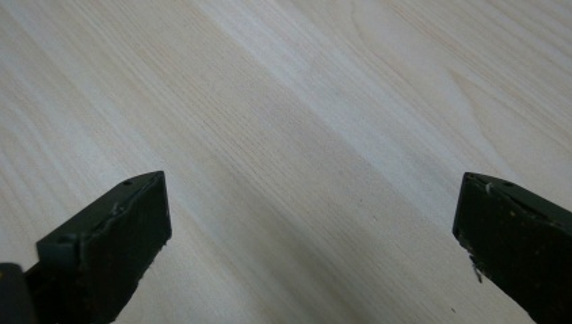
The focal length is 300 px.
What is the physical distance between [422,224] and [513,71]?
10.0cm

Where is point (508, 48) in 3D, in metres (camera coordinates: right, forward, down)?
(0.124, 0.163, -0.063)

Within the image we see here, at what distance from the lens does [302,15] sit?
17.0cm

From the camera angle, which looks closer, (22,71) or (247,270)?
(247,270)

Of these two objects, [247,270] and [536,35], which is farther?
[536,35]

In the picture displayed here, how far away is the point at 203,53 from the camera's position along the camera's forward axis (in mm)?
165

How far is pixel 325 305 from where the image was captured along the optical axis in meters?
0.13

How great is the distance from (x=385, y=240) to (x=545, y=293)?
0.08 meters

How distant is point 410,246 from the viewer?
139 millimetres

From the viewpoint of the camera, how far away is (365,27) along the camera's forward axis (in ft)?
0.55

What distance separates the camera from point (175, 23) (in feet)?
0.56

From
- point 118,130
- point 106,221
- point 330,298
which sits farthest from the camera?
point 118,130

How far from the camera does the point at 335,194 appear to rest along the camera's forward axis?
0.476 ft

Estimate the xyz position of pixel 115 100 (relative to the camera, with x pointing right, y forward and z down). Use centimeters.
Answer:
(-9.2, 15.8, -3.3)

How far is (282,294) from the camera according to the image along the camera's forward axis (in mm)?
134

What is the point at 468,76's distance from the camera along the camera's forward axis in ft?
0.52

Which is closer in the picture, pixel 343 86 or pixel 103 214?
pixel 103 214

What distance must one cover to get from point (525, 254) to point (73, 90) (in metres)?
0.20

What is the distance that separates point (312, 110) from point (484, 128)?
9.0 cm

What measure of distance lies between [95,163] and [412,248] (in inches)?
6.41

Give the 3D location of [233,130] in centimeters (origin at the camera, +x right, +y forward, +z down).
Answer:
(-2.7, 15.3, -1.6)

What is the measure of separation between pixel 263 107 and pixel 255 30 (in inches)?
1.90

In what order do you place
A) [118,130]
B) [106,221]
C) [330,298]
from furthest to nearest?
[118,130] > [330,298] > [106,221]
